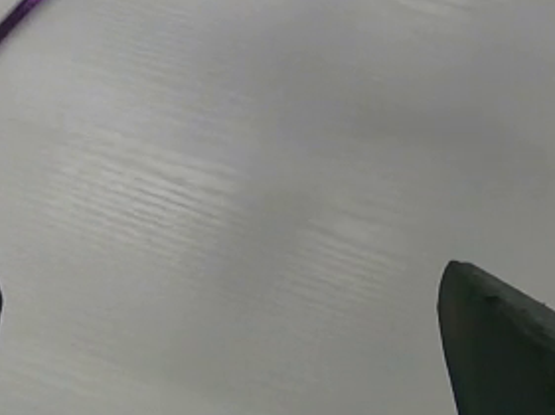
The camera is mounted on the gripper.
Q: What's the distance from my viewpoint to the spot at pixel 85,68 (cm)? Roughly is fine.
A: 25 cm
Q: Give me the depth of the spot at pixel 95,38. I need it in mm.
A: 251 mm
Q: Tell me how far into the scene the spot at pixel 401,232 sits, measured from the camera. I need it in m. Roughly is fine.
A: 0.26 m
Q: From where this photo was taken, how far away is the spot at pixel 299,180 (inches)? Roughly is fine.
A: 10 in
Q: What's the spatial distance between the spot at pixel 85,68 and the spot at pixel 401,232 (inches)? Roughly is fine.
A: 5 in
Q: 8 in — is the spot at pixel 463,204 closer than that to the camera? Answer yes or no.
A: No
